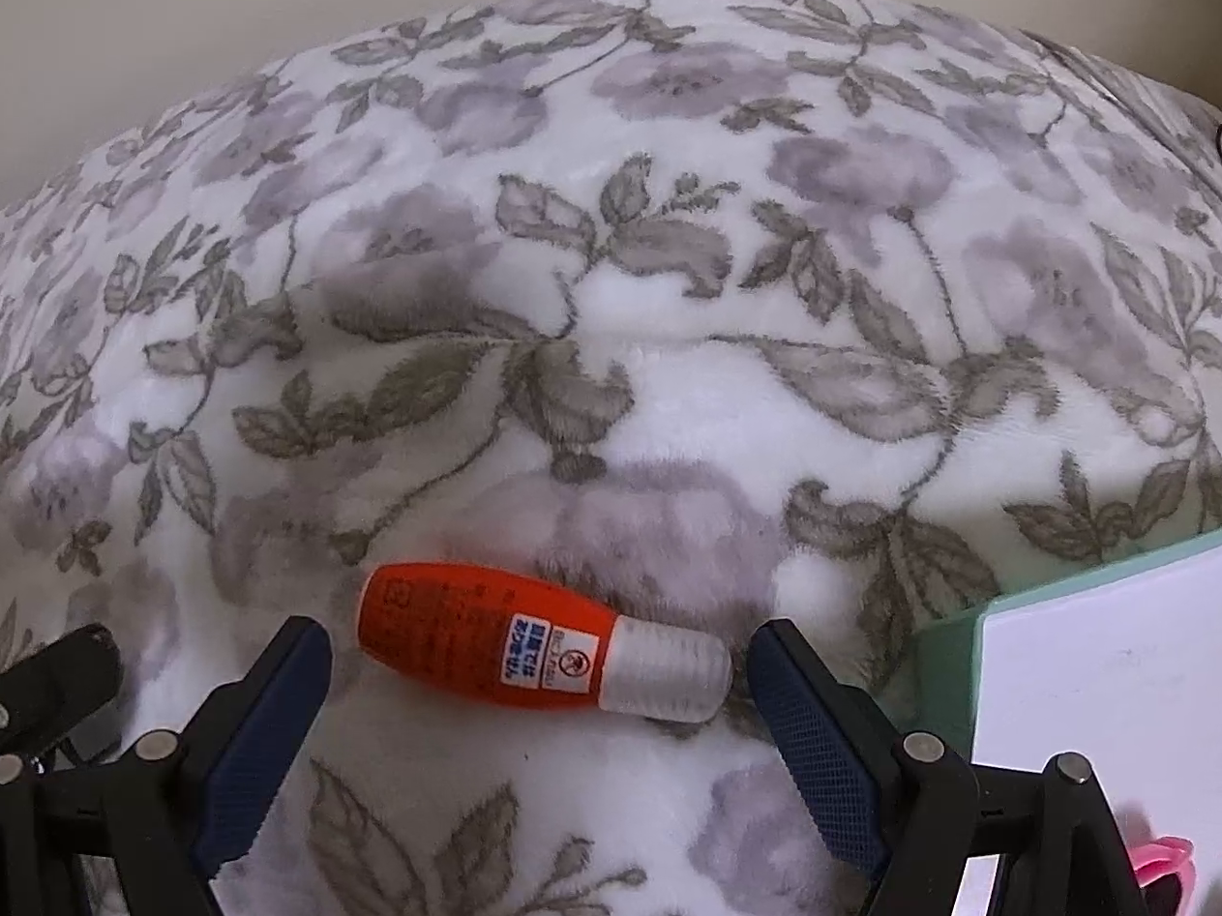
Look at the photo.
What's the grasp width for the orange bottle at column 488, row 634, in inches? Roughly 1.0 in
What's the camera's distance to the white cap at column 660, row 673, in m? Roughly 0.104 m
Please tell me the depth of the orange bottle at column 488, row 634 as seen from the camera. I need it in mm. Roughly 110 mm
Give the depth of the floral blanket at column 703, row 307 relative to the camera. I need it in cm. Roughly 14.8 cm
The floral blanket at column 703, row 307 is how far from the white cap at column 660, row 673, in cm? Roughly 9.3 cm
